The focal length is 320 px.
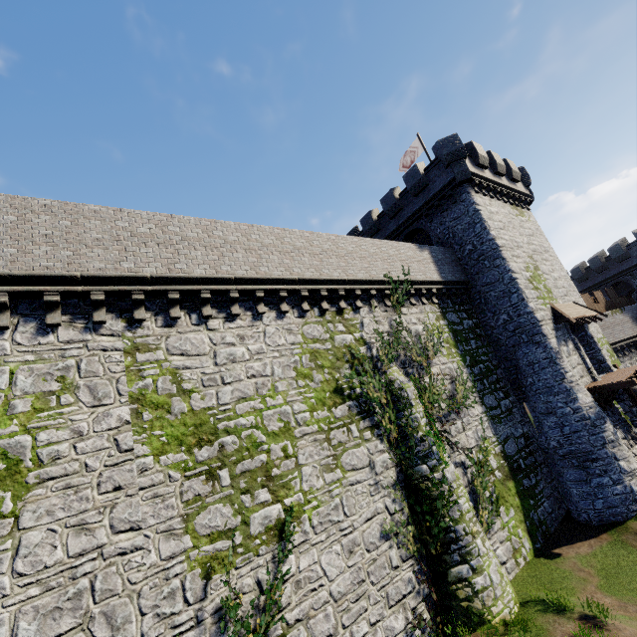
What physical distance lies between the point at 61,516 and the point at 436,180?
960 inches

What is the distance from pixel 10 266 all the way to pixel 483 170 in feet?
83.6

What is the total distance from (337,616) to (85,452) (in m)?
8.33

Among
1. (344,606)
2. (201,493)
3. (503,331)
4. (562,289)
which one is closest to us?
(201,493)

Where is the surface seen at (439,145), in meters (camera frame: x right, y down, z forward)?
(7.90, -11.28, 20.80)

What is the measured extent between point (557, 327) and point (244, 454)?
1916 cm

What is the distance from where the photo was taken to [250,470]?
955 centimetres

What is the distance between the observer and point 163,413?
8969 millimetres

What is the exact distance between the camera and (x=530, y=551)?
14.3 m

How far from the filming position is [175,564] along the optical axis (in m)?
7.78

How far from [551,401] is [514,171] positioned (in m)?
17.8

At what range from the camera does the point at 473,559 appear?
11.1 meters

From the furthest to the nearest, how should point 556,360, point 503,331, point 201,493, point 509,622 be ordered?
1. point 503,331
2. point 556,360
3. point 509,622
4. point 201,493

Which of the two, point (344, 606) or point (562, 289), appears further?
point (562, 289)

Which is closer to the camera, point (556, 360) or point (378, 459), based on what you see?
point (378, 459)

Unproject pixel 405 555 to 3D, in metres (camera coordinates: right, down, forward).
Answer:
(3.02, 8.25, 11.06)

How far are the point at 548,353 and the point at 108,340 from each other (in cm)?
2036

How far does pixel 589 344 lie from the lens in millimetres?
21031

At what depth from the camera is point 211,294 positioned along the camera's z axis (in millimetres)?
11109

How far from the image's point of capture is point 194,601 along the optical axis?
769cm

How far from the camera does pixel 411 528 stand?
37.7 ft

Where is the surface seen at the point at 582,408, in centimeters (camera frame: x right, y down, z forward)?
(1338, 456, 1612)

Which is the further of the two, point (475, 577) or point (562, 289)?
point (562, 289)
